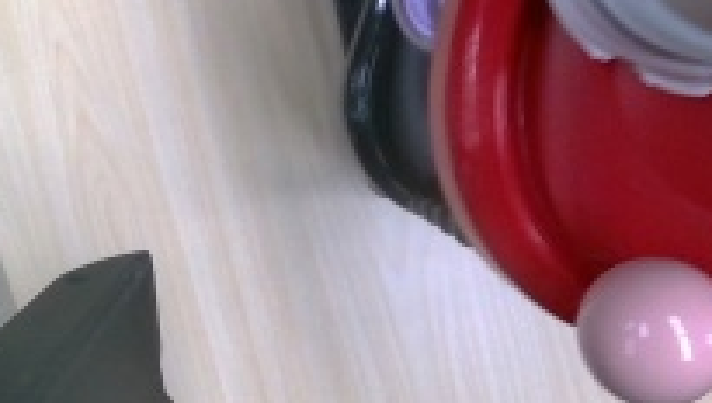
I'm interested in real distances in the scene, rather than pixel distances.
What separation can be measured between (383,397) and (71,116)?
10.46 inches

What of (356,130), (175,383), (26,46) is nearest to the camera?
(356,130)

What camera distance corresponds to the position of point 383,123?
37.2 centimetres

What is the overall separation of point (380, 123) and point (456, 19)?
0.650 feet

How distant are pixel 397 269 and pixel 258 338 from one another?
0.10 metres

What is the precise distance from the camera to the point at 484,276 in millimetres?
496

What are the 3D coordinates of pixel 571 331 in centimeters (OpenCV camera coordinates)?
(14.7, 8.9, 50.6)

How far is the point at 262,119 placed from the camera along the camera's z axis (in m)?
0.47

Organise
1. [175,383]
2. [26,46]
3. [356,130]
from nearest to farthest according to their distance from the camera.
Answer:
[356,130] < [26,46] < [175,383]

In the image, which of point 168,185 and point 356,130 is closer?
point 356,130

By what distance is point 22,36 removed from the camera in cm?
45.3

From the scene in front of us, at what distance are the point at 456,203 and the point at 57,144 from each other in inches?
13.72

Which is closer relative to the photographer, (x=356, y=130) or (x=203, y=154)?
(x=356, y=130)

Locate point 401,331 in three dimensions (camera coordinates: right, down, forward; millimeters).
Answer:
(30, 87, 496)

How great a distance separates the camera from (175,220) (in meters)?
0.47

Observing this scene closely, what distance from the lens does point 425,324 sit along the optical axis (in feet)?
1.63

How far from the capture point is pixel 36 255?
1.535ft

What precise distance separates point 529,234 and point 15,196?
0.38 m

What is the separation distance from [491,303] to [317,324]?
0.381ft

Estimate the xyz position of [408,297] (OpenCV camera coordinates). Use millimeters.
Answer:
(34, 63, 494)

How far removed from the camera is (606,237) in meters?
0.18

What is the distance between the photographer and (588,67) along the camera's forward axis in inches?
6.83
